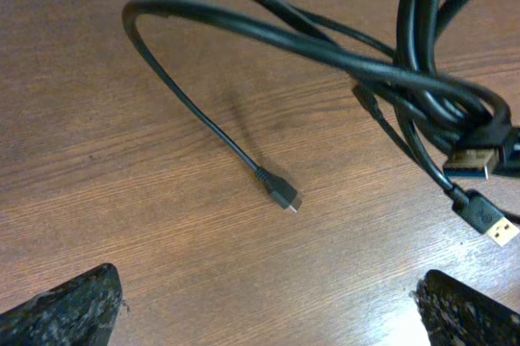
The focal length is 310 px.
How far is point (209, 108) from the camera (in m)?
0.289
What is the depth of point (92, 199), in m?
0.258
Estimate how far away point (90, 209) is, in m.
0.256
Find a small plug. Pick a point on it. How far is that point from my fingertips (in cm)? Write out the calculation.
Where the fingertips would meet: pixel (273, 284), depth ≈ 9.5 cm
Small plug: pixel (281, 191), depth ≈ 28.8 cm
Forward = object depth - fingertip depth = 28.8 - 9.5 = 19.3 cm
Right of the fingertips ≈ 0.5 cm
Down from the fingertips ≈ -1.7 cm
Straight-line distance = sqrt(forward^2 + right^2 + down^2) = sqrt(19.3^2 + 0.5^2 + (-1.7)^2) = 19.4 cm
